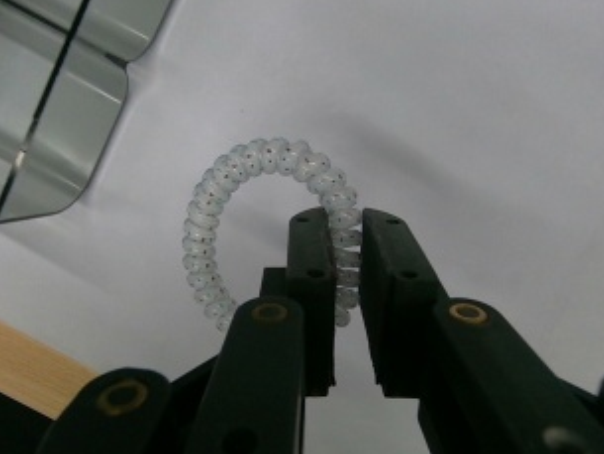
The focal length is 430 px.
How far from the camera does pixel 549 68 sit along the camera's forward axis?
15.4 centimetres

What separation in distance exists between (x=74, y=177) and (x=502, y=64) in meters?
0.169

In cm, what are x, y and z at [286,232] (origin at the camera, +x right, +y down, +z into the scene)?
(-0.6, 0.2, 16.7)

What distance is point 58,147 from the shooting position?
17.0 cm

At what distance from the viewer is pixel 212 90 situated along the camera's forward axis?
16.4 centimetres

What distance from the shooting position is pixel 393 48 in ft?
0.518

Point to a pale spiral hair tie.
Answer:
[230,205]

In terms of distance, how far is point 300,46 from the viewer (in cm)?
16.0

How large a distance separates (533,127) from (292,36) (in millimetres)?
95

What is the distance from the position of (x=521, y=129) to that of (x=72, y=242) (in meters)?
0.180

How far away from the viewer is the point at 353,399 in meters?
0.174

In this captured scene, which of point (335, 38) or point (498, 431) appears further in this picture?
point (335, 38)

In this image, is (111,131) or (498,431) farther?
(111,131)

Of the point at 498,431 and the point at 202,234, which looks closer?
the point at 498,431

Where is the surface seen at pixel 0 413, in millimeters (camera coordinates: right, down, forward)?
(-156, 97, 224)

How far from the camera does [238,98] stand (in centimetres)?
16.4

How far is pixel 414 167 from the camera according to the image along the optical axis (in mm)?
162

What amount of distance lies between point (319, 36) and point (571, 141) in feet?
0.330
